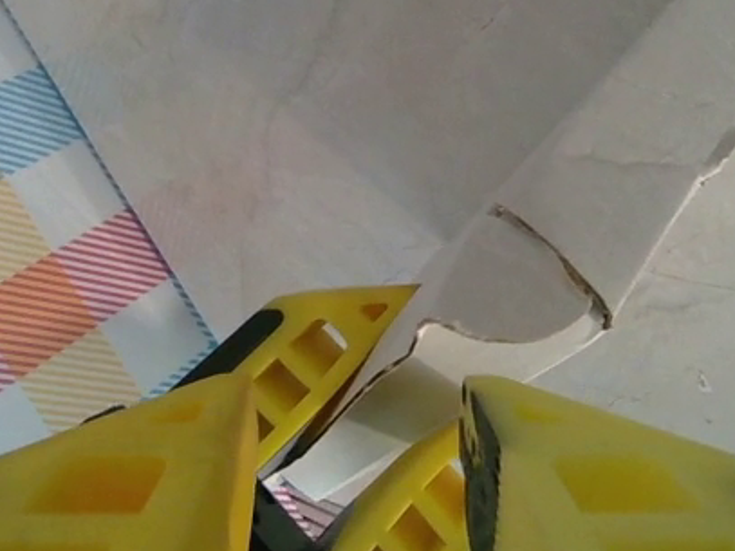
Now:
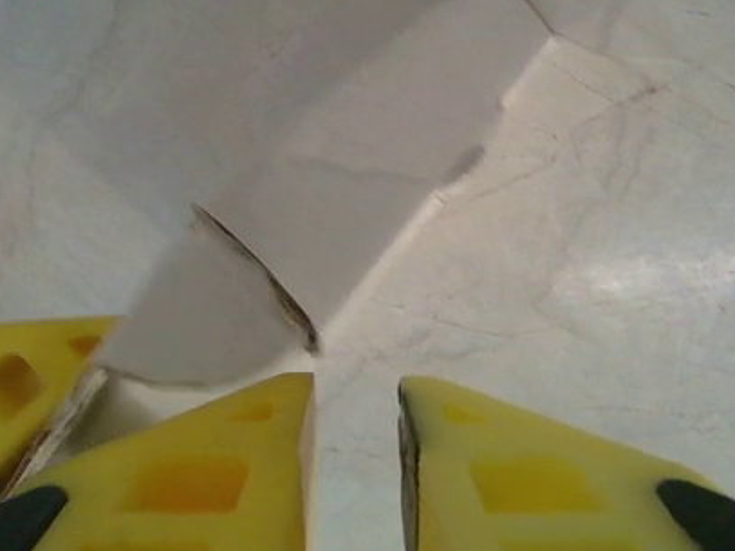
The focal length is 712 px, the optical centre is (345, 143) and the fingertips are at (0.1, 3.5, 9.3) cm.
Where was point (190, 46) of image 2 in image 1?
[405, 25]
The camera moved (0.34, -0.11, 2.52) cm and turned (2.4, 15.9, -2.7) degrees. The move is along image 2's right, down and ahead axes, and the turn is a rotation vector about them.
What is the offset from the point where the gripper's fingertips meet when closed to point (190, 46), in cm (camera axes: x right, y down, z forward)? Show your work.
Match in image 1: (405, 25)
Lens distortion: small
With the camera's turn undone = (405, 25) rotated by (-2.4, -15.9, 2.7) degrees = (211, 52)
Shift in x = 211 − 190 = 21 px
Pixels from centre = 211 − 345 = -134 px
Depth = (focal length × move right − pixels from centre × move ahead) / shift = (712 × 0.34 − (-134) × 2.52) / 21 = (242.08 − (-337.68)) / 21 = 579.76 / 21 = 27.6 cm
Right of the camera = (x − centre x) × depth / focal length = (190 − 345) × 27.6 / 712 = -6.0 cm
Down from the camera = (y − centre y) × depth / focal length = (46 − 143) × 27.6 / 712 = -3.8 cm
From the fingertips = (right, down, depth) − fingertips = (-6.0, -3.8, 27.6) − (0.1, 3.5, 9.3) = (-6.1, -7.3, 18.3) cm
Between the fingers? no
